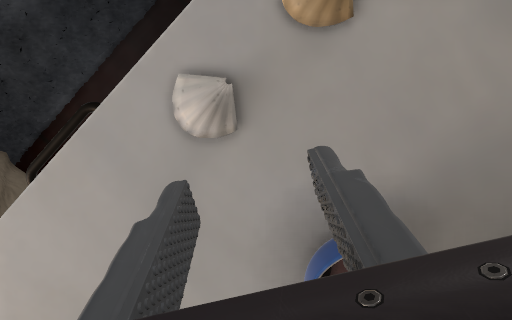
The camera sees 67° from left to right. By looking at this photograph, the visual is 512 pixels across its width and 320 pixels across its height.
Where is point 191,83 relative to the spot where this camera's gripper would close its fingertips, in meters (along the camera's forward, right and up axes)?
(0.059, -0.039, 0.061)

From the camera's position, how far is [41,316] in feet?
0.946

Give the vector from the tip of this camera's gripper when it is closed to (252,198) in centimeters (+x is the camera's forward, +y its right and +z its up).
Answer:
(8.3, -0.1, -1.4)

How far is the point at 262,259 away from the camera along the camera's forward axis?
0.916 feet

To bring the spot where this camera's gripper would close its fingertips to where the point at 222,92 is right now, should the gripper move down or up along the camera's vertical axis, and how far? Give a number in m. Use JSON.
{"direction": "up", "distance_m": 0.055}

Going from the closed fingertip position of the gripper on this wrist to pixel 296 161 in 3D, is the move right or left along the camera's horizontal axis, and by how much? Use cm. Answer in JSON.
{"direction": "right", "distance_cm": 2.9}

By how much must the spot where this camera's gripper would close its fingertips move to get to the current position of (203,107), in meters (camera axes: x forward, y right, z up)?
(0.055, -0.031, 0.045)

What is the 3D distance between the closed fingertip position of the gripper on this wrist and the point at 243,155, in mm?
78

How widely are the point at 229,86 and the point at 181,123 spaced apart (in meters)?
0.040

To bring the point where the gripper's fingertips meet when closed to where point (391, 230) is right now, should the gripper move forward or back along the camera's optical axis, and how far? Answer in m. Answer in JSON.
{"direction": "back", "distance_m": 0.085}

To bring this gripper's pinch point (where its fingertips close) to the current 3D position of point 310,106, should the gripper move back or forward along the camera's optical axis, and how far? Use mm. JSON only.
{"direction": "forward", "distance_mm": 68}

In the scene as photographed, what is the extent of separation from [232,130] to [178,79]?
0.047m

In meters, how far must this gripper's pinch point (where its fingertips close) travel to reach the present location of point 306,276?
0.088

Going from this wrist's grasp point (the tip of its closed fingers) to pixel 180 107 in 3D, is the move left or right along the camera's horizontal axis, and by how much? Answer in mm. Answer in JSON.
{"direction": "left", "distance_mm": 46}

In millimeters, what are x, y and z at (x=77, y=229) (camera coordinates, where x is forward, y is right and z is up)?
(272, -125, -49)

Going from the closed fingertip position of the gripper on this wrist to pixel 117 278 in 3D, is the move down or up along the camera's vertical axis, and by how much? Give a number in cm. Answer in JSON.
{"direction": "down", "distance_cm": 2.2}

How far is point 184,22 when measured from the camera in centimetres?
24.1

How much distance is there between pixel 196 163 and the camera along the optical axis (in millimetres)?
262

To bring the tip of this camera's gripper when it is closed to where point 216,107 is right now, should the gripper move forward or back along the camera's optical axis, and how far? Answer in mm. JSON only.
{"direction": "forward", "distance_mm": 56}

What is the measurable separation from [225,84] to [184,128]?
0.130ft
